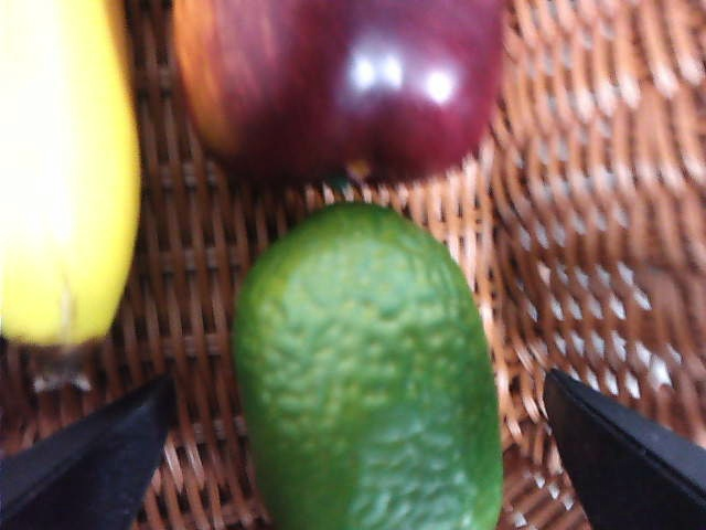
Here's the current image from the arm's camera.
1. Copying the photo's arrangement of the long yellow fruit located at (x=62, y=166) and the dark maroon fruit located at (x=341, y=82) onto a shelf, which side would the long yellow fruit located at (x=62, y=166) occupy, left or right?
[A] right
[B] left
B
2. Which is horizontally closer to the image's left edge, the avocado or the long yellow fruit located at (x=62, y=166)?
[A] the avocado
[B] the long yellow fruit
B
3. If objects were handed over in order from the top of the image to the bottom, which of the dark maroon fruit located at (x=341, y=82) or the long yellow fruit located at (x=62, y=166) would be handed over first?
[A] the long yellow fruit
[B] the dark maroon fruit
B
